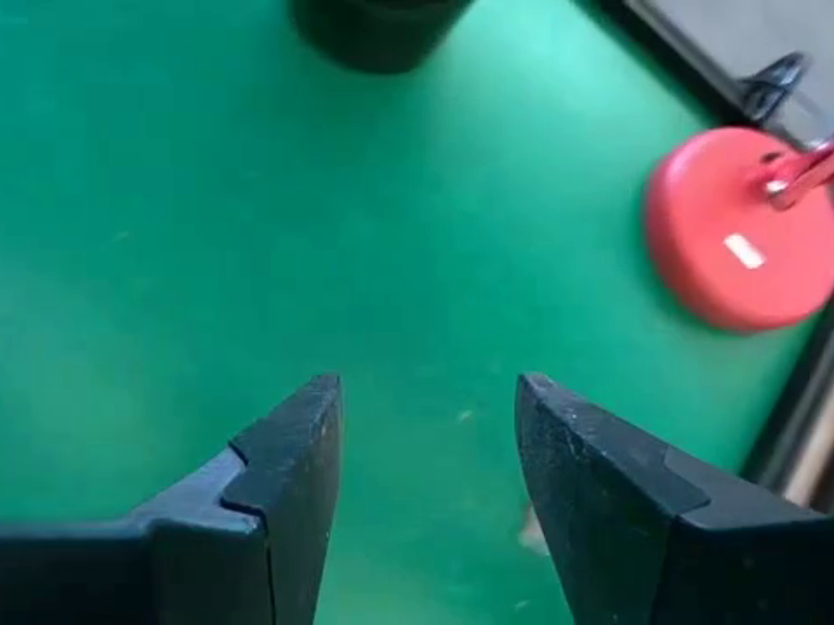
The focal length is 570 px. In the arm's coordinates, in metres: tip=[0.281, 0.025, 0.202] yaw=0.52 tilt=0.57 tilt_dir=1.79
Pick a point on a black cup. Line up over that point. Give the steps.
Black cup: pixel (379, 35)
Spot straight below the gripper: (336, 411)
Error right in the image ≈ 0.016 m
Error up in the image ≈ 0.211 m
Image right, in the arm's axes = (cos(yaw), sin(yaw)) = (cos(0.52), sin(0.52)) = (0.868, 0.497)
Image up, in the arm's axes = (-sin(yaw), cos(yaw)) = (-0.497, 0.868)
Move = error right · image right + error up · image up = 0.016 · (0.868, 0.497) + 0.211 · (-0.497, 0.868) = (-0.091, 0.191) m
Goal = tip + move = (0.281, 0.025) + (-0.091, 0.191) = (0.190, 0.216) m
Length of the move = √((-0.091)² + 0.191²) = 0.212 m
Lined up to begin with (within 0.02 m)? 0.212 ≥ 0.02, so no
